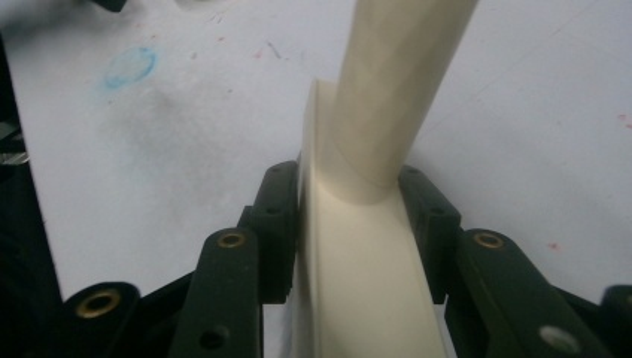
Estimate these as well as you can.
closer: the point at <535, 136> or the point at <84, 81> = point at <535, 136>
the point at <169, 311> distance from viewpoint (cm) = 7
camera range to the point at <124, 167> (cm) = 23
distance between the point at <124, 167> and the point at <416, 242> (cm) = 22
